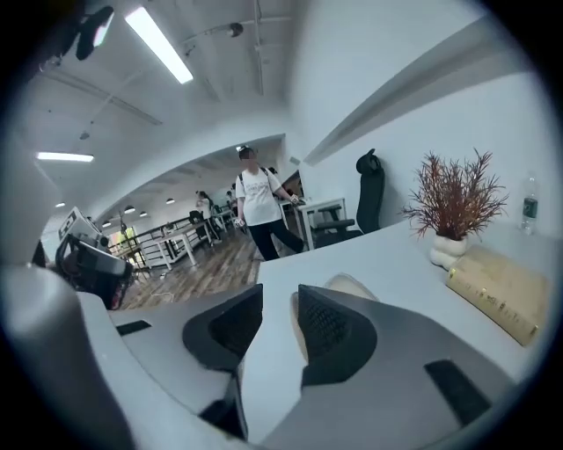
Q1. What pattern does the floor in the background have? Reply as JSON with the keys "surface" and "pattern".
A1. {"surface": "floor", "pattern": "wood planks"}

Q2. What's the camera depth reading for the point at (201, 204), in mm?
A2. The camera is separated from the point at (201, 204) by 3201 mm.

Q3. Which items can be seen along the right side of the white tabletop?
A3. Reddish-brown plant in a white pot, thick yellowish book, clear bottle

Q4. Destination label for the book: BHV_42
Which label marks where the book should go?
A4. The book should go to the place labelled BHV_42.

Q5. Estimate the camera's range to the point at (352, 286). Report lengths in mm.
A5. Seen from the camera, the point at (352, 286) lies at a depth of 221 mm.

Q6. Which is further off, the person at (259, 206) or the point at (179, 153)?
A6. Measured from the camera, the farther of the person at (259, 206) and the point at (179, 153) is the point at (179, 153).

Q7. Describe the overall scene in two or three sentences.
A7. A gripper with dark pads reaches over a white tabletop in a large, bright indoor room. A potted plant, a thick book and a clear bottle are on the right side, while a person in a white T-shirt stands beyond the table. Further back are more tables and people under ceiling lights.

